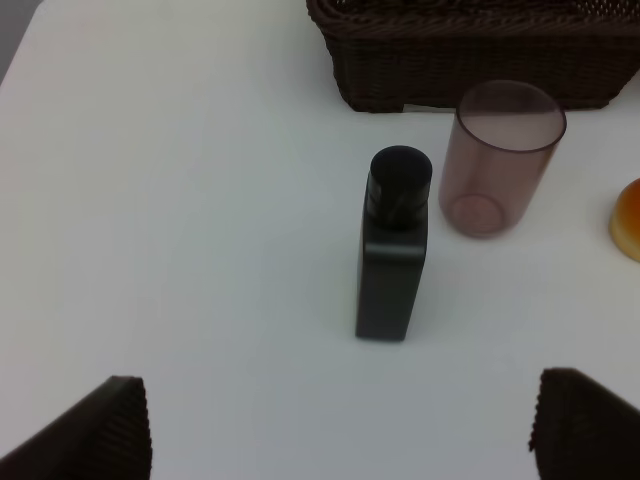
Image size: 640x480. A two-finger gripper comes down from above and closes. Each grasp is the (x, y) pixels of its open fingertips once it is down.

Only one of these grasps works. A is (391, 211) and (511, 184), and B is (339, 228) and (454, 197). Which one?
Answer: B

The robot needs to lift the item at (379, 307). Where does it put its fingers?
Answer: [[343, 216], [448, 219]]

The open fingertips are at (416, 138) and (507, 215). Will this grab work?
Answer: No

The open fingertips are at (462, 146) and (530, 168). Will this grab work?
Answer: No

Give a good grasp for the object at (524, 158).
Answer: [[434, 130], [568, 168]]

